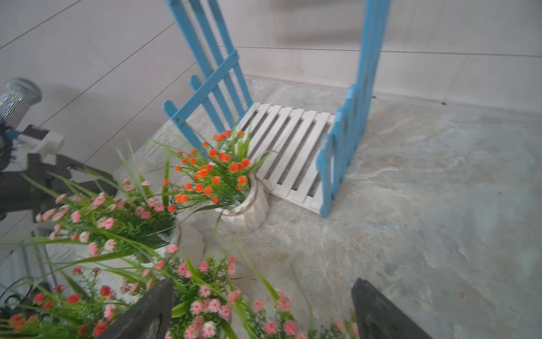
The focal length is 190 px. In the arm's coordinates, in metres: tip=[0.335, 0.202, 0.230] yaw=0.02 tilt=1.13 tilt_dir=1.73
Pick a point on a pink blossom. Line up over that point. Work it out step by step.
Pink blossom: pixel (290, 327)
Where the gripper would land: (288, 304)
Error right in the image ≈ 0.000 m
Error up in the image ≈ -0.014 m
Image right, in the arm's axes = (cos(yaw), sin(yaw)) = (cos(0.02), sin(0.02)) = (1.000, 0.020)
Image up, in the arm's axes = (-sin(yaw), cos(yaw)) = (-0.020, 1.000)
Move = error right × image right + error up × image up = 0.000 × (1.000, 0.020) + (-0.014) × (-0.020, 1.000) = (0.000, -0.014) m
Target = tip + move = (0.335, 0.202) + (0.000, -0.014) = (0.335, 0.188) m
Length of the move = √(0.000² + (-0.014)²) = 0.014 m
Lined up already (within 0.02 m)? 0.014 < 0.02, so yes
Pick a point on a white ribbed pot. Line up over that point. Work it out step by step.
White ribbed pot: pixel (245, 217)
Where the gripper would land: (288, 304)
Error right in the image ≈ -0.078 m
Error up in the image ≈ 0.124 m
Image right, in the arm's axes = (cos(yaw), sin(yaw)) = (cos(0.02), sin(0.02)) = (1.000, 0.020)
Image up, in the arm's axes = (-sin(yaw), cos(yaw)) = (-0.020, 1.000)
Move = error right × image right + error up × image up = -0.078 × (1.000, 0.020) + 0.124 × (-0.020, 1.000) = (-0.080, 0.122) m
Target = tip + move = (0.335, 0.202) + (-0.080, 0.122) = (0.255, 0.324) m
Length of the move = √((-0.080)² + 0.122²) = 0.146 m
Lined up already (within 0.02 m)? 0.146 ≥ 0.02, so no
